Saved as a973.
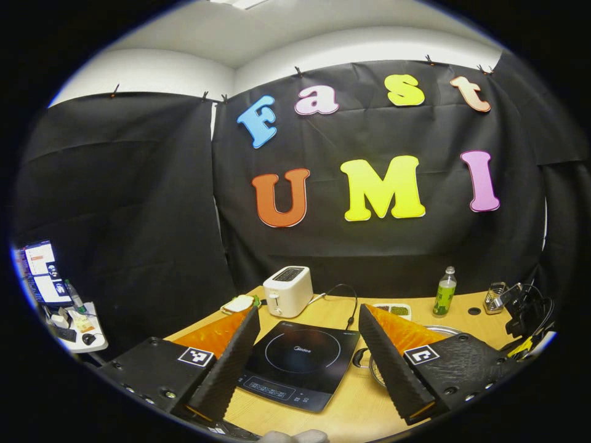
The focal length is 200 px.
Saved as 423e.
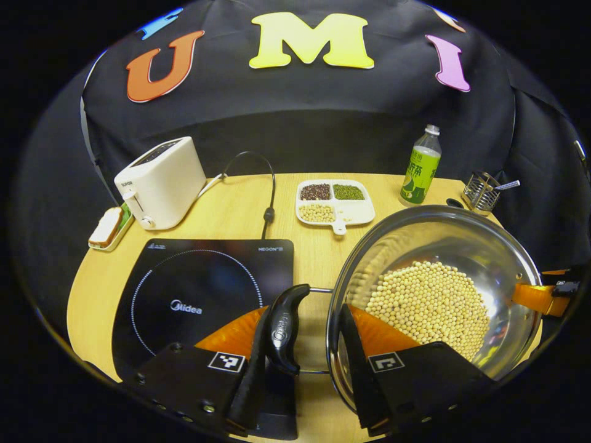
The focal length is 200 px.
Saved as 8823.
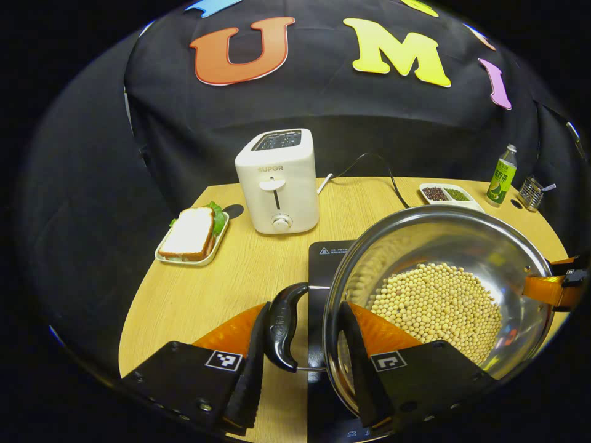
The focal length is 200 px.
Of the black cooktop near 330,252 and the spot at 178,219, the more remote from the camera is the spot at 178,219.
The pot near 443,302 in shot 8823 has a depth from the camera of 15.2 centimeters.
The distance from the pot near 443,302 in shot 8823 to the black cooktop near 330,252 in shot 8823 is 15.6 centimeters.
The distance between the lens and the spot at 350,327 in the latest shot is 9.6 centimeters.
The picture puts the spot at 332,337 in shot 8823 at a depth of 10.1 centimeters.
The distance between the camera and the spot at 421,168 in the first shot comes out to 64.1 centimeters.
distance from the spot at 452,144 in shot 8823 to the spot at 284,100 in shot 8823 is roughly 54.2 centimeters
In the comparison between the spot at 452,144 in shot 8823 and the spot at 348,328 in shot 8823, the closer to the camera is the spot at 348,328 in shot 8823.
